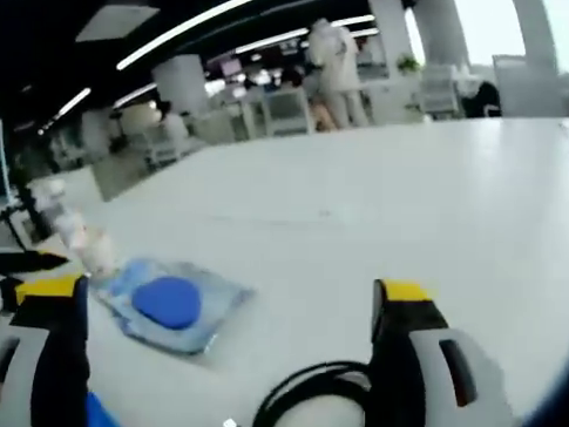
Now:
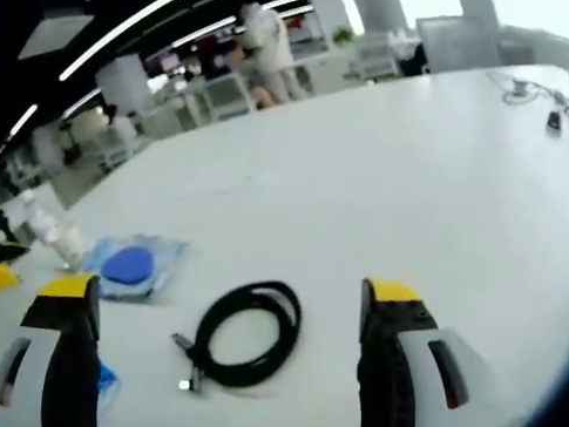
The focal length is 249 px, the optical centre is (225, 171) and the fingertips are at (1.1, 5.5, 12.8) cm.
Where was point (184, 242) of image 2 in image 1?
[246, 289]
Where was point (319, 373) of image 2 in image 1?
out of view
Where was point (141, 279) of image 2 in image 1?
[184, 325]
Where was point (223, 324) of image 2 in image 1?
[290, 411]
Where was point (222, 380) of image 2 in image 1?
out of view
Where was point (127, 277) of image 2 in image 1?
[166, 318]
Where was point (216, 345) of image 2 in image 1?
out of view
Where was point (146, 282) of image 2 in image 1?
[191, 331]
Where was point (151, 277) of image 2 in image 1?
[198, 326]
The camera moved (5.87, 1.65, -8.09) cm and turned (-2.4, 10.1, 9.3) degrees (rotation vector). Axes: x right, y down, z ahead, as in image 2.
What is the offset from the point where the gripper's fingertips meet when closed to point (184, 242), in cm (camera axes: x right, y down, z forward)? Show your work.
Same point in image 1: (246, 289)
Lens distortion: too large to triangulate
Depth by eye ~ 35.8 cm
Right of the camera ~ -6.1 cm
Down from the camera ~ 10.6 cm
From the fingertips = (right, down, depth) - fingertips = (-6.1, 10.6, 35.8) - (1.1, 5.5, 12.8) = (-7.2, 5.1, 23.0) cm
Between the fingers? no
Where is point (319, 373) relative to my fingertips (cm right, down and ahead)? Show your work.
Same point in image 1: out of view, so can't triangulate
Depth by eye ~ 13.4 cm
Right of the camera ~ 7.3 cm
Down from the camera ~ 15.7 cm
From the fingertips = (right, down, depth) - fingertips = (7.3, 15.7, 13.4) - (1.1, 5.5, 12.8) = (6.2, 10.2, 0.6) cm
Between the fingers? no
